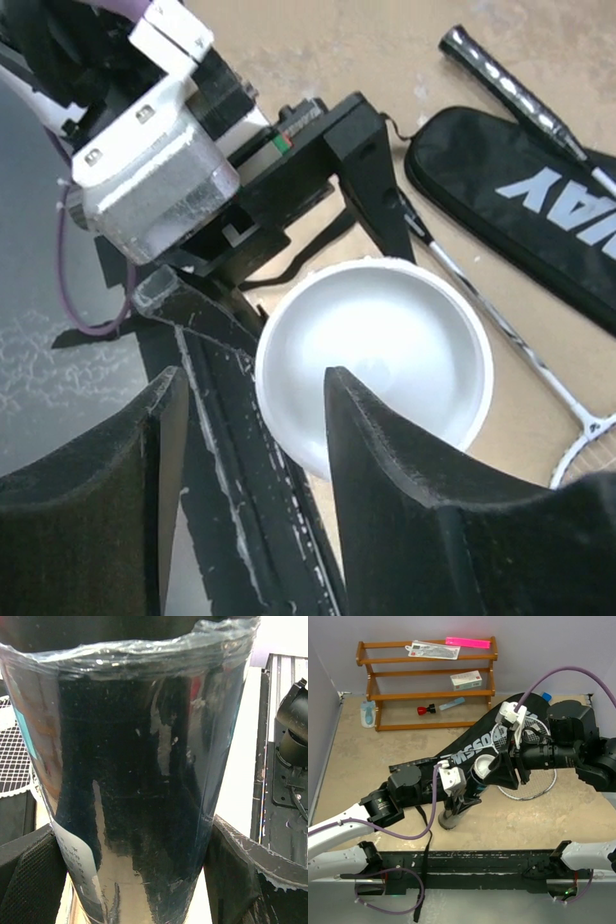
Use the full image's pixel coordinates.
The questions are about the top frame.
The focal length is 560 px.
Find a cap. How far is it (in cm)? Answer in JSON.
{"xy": [375, 360], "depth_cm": 16.5}
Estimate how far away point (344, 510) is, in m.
0.12
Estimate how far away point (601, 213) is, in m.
0.51
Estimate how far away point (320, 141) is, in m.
0.21
